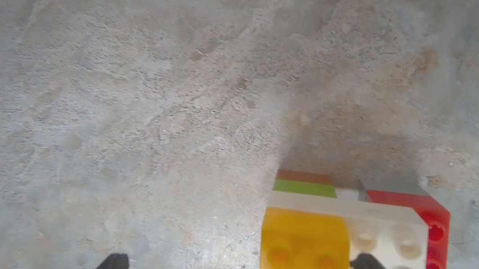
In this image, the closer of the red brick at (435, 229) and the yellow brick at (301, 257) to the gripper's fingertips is the yellow brick.
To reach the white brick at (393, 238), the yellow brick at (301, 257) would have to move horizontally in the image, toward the right.
